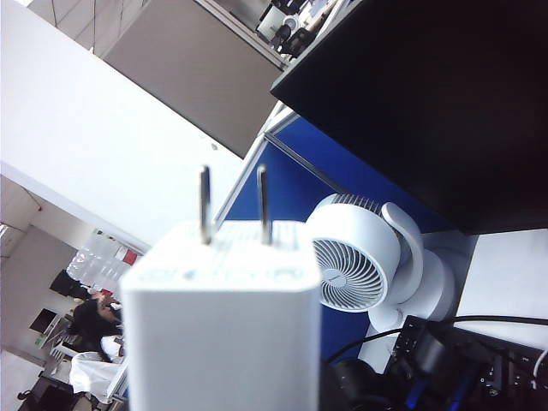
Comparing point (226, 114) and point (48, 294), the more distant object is point (48, 294).
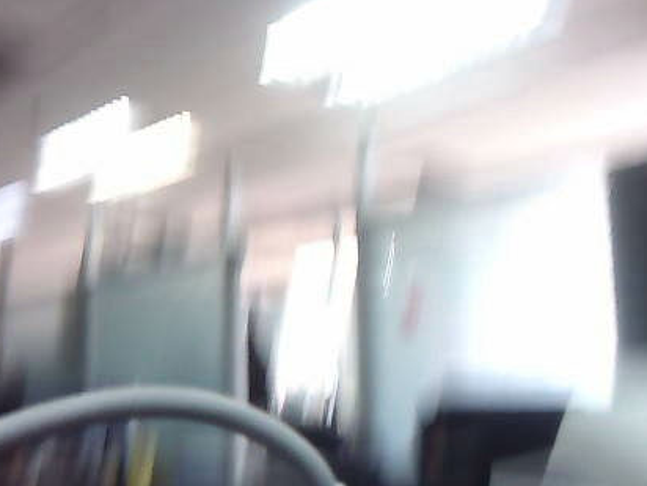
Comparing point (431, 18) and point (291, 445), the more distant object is point (431, 18).
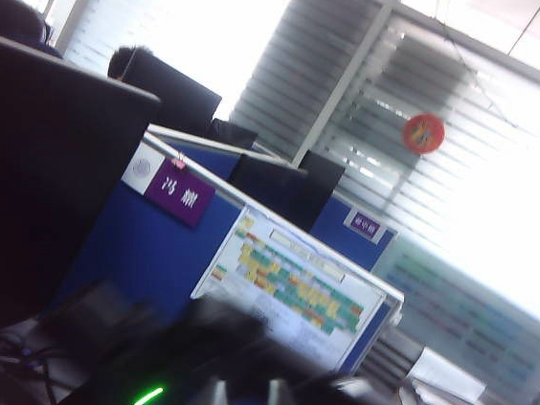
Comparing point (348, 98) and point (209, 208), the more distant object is point (348, 98).
